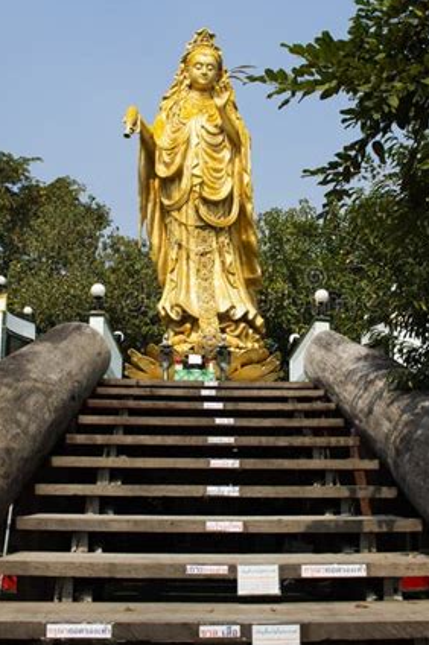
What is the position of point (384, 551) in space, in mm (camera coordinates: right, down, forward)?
(975, 1314, 5271)

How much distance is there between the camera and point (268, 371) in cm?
1225

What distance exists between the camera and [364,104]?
3666 millimetres

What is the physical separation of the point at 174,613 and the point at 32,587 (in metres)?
1.15

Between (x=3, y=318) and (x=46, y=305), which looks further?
(x=46, y=305)

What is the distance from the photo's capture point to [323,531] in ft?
14.7

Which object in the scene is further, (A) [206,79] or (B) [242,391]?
(A) [206,79]

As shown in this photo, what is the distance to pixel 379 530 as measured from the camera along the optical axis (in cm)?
470

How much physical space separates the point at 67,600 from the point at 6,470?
2.29 feet

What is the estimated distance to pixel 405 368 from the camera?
238 inches

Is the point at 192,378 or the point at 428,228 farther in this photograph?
the point at 192,378

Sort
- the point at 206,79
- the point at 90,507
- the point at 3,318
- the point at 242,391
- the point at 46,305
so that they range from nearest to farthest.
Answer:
the point at 90,507
the point at 242,391
the point at 206,79
the point at 3,318
the point at 46,305

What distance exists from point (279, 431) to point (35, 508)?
2.11 meters

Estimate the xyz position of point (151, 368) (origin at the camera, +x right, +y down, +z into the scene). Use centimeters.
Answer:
(-83, 61, 1217)

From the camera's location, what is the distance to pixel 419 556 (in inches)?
177

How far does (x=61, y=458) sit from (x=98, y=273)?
23721mm

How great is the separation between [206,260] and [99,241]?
58.5 feet

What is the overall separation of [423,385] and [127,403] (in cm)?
233

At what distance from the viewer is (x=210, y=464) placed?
5549 millimetres

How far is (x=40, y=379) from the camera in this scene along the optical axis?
5802 millimetres

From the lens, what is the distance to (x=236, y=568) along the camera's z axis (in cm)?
414

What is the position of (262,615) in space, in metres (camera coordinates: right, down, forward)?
(0.20, 1.22, 3.86)

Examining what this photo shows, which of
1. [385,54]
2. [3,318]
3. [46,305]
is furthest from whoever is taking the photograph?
[46,305]
